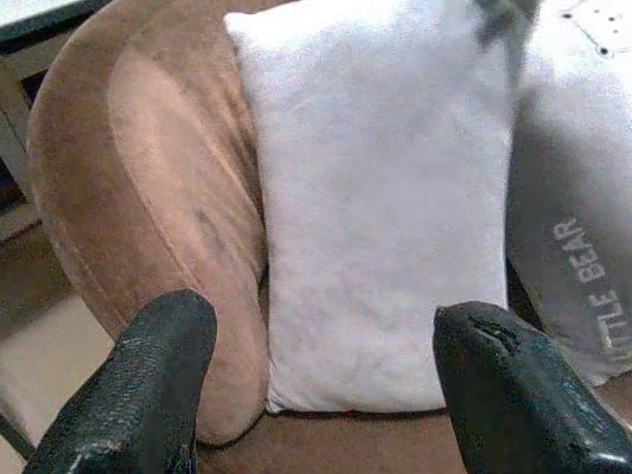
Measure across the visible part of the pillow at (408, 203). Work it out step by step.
Actual span ≈ 22.6 cm
Edge pixels: (265, 203), (503, 203)
Span in the image = 503 - 265 = 238 px
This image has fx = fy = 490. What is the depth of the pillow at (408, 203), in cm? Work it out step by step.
Distance from the camera = focal length × actual span / span in the image = 490 × 22.6 / 238 = 46.5 cm
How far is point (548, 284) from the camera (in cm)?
50.1
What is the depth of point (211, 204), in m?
0.548
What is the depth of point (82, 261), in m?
0.405
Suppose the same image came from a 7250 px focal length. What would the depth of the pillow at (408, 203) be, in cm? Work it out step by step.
Distance from the camera = focal length × actual span / span in the image = 7250 × 22.6 / 238 = 688.4 cm
